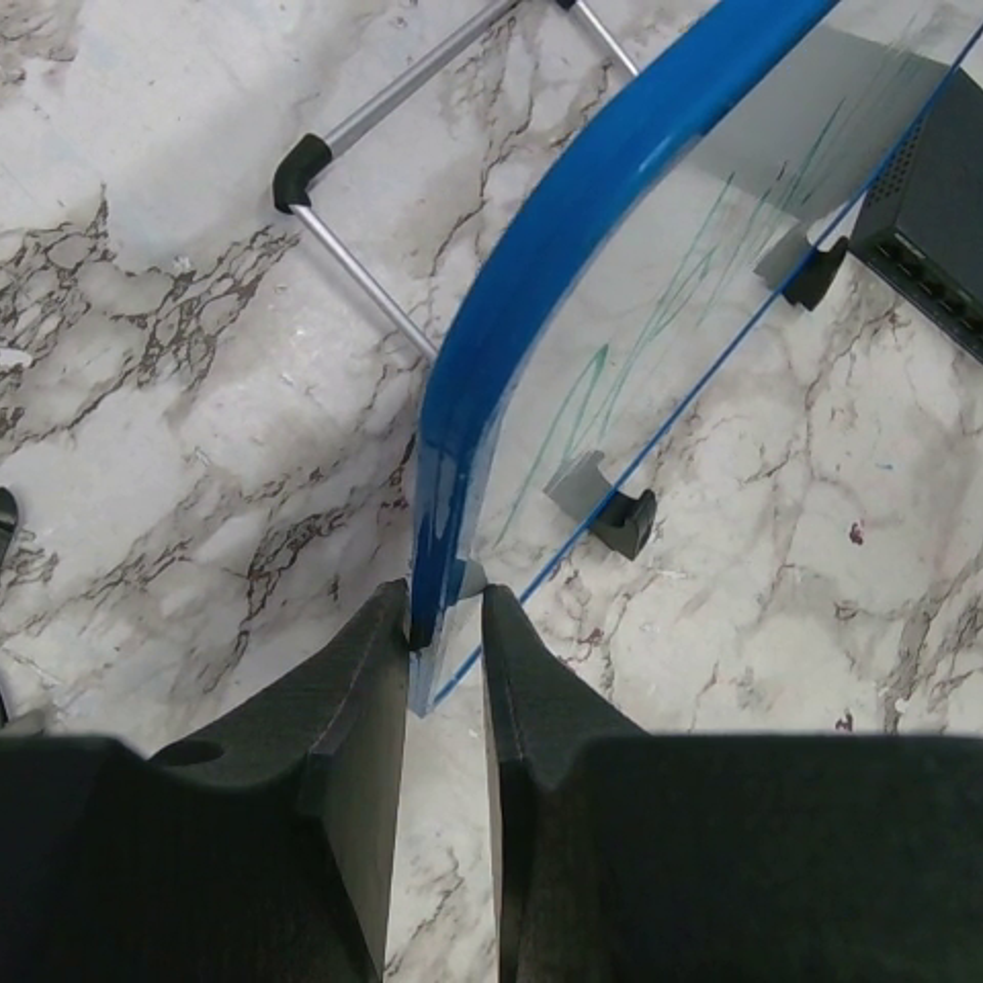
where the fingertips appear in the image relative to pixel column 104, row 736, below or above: above
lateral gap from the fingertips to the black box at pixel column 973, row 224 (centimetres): right 22.6
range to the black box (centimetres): 35.3
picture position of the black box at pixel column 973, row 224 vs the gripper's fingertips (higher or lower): higher
